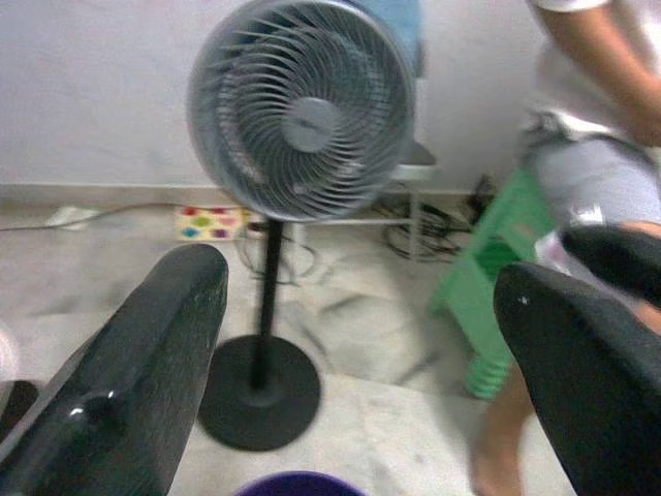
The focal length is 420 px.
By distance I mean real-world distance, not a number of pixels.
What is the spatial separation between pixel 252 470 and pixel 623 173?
85.2 cm

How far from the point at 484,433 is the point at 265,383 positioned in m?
0.486

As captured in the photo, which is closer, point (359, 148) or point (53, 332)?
point (359, 148)

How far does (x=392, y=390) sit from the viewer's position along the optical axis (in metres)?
1.007

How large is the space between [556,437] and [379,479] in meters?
0.870

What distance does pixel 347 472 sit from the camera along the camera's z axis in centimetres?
83.4

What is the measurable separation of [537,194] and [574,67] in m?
0.264

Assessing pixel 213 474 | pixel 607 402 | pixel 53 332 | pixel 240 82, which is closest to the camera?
pixel 607 402

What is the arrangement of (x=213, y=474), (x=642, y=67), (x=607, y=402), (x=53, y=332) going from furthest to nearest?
1. (x=53, y=332)
2. (x=213, y=474)
3. (x=642, y=67)
4. (x=607, y=402)

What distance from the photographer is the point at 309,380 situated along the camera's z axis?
953 millimetres

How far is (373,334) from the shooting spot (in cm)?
112.8

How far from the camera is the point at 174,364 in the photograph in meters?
0.068

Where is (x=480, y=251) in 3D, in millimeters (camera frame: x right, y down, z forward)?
(382, 2, 1080)

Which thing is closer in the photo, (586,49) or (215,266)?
(215,266)

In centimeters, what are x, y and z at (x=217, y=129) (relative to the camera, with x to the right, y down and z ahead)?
(-12.9, -13.6, 46.7)

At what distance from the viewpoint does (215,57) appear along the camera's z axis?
1.412 ft

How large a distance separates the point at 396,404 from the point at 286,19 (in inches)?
32.82

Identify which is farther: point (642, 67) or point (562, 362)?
point (642, 67)

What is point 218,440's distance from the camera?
2.719 ft

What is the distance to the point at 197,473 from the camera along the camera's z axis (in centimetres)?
78.4

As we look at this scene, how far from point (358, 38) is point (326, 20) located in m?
0.040

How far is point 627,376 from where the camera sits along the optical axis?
0.199ft

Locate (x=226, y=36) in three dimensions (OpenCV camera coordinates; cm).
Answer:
(-10.8, -21.8, 42.4)
